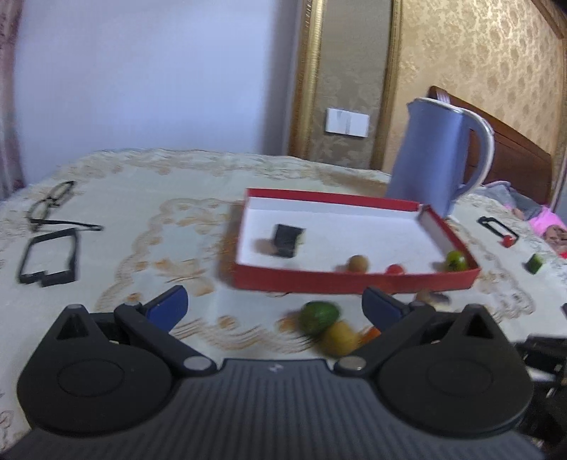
Q1. Is the list [the black clip at pixel (69,275), the green fruit at pixel (318,315)] already sorted by image x from largest to smallest, with x growing rightward? Answer in JSON.
A1. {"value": "no"}

Q2. The brown round fruit at pixel (357,264) is not as close as the black clip at pixel (69,275) to which side edge of the photo, right or left? Answer in JSON.
A2. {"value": "left"}

